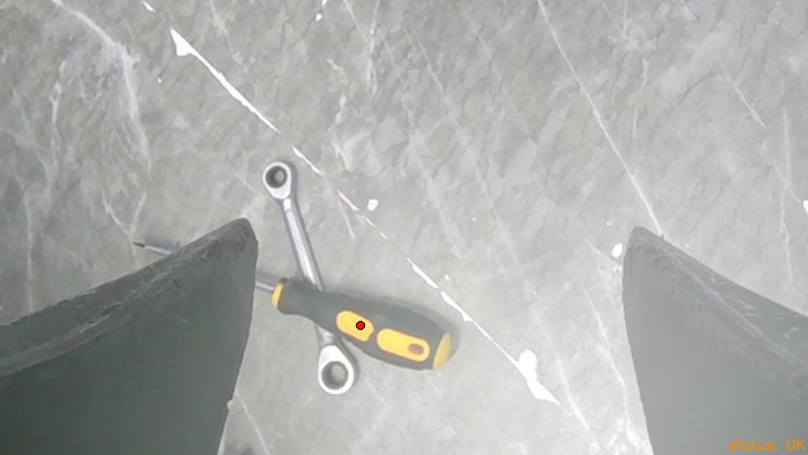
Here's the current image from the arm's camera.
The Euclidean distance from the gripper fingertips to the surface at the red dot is 9.0 in.
